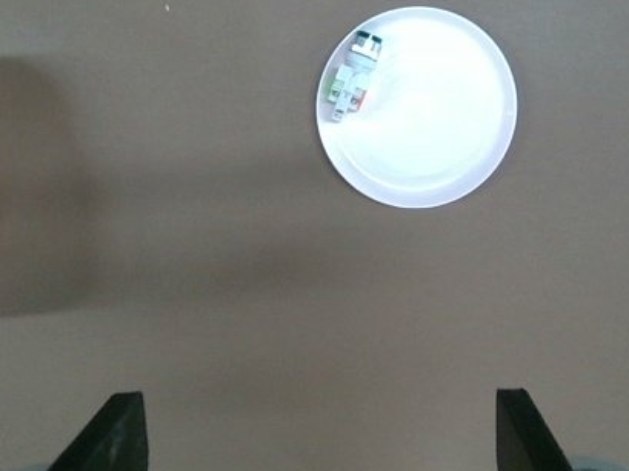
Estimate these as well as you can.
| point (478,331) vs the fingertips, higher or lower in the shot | Higher |
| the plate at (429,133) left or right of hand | Right |
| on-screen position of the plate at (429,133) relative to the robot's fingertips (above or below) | Above |
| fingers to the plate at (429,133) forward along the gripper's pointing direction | 0.412 meters |
